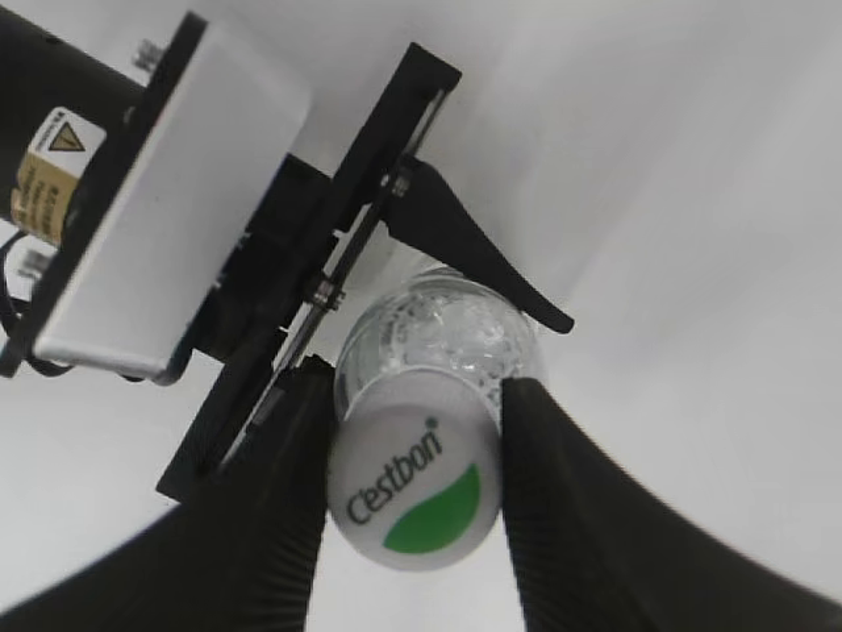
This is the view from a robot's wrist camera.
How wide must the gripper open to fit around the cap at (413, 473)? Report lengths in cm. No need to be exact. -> About 3 cm across.
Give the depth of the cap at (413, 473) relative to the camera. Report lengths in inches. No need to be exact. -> Maybe 4 in.
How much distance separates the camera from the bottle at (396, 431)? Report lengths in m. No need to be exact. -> 0.10 m from the camera.
